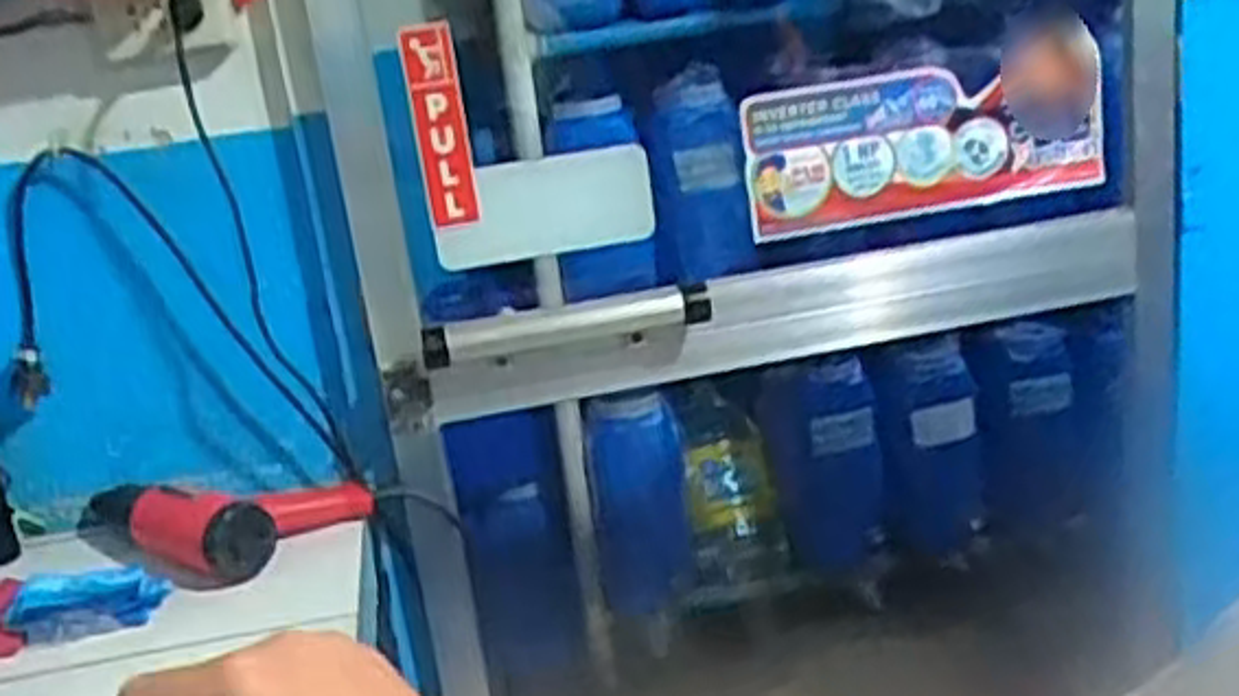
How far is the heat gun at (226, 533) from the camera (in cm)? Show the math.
Opposite edges: (78, 522), (368, 516)
Actual size: about 28.7 cm
Size in pixels = sqrt((368 - 78)^2 + (522 - 516)^2) = 290 px
Focal length: about 1270 px
Distance = focal length * actual size / size in pixels = 1270 * 28.7 / 290 = 125.7 cm
